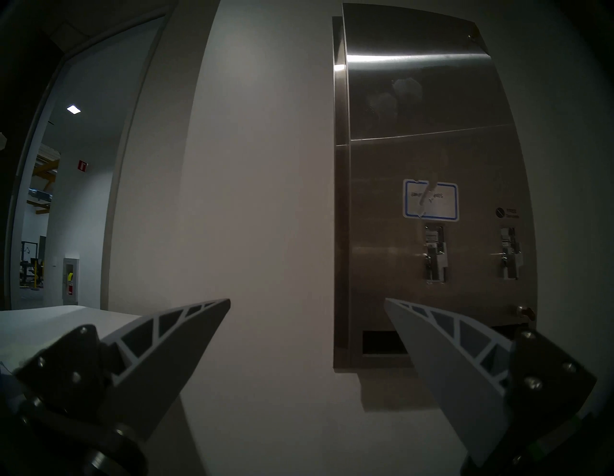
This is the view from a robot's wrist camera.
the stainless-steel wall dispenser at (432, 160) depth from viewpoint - 336 mm.
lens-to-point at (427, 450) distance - 326 mm.
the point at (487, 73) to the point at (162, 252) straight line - 907 mm.
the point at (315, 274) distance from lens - 379 mm.
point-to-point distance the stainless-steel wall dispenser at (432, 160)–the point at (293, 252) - 259 mm.
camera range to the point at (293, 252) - 385 mm.
